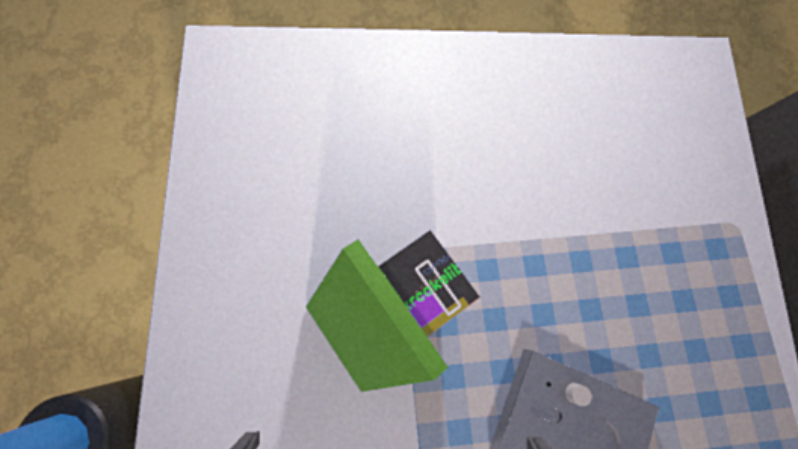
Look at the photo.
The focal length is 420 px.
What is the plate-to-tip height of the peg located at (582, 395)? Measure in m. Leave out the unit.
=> 0.015
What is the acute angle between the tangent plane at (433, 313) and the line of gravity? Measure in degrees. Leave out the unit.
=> 90
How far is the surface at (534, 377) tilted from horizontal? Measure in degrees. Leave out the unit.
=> 1
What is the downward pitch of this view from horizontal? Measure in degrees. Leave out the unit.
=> 77
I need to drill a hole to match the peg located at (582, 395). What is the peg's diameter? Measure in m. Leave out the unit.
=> 0.019
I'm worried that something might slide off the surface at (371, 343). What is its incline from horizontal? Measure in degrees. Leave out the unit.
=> 71
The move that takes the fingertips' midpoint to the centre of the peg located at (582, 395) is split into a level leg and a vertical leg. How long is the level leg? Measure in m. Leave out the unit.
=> 0.203
